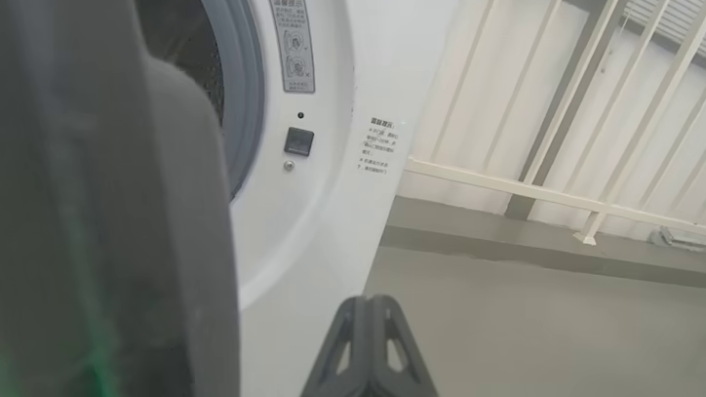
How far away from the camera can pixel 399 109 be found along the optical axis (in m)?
0.391

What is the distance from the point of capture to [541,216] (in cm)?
165.0

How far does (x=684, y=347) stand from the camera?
122.2 centimetres

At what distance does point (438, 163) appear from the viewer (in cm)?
144.6

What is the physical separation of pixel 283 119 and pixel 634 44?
137.2 centimetres

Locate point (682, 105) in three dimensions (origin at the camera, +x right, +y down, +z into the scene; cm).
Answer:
(104.0, -29.4, 146.6)

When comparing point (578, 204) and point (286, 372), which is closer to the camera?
point (286, 372)

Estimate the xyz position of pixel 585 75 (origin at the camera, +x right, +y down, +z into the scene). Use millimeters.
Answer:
(683, -360, 1392)

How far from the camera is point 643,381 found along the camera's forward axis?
101.9 cm

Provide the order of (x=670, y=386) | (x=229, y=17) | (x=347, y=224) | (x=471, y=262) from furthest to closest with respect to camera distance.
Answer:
1. (x=471, y=262)
2. (x=670, y=386)
3. (x=347, y=224)
4. (x=229, y=17)

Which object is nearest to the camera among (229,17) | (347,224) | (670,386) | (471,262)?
(229,17)

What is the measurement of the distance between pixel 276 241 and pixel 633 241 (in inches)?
65.63

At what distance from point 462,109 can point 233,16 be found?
3.732 ft

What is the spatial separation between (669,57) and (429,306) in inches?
42.29

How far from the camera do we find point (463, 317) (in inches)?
42.45

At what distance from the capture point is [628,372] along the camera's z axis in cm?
104.2

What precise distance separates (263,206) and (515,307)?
953 millimetres

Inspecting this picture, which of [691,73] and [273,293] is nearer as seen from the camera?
[273,293]

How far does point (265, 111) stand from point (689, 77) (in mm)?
1552

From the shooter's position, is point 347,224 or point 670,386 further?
point 670,386

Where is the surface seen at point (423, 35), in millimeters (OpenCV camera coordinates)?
(54, -123, 369)

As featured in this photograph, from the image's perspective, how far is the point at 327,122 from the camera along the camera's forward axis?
0.394 metres

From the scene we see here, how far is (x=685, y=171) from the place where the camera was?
1.590m
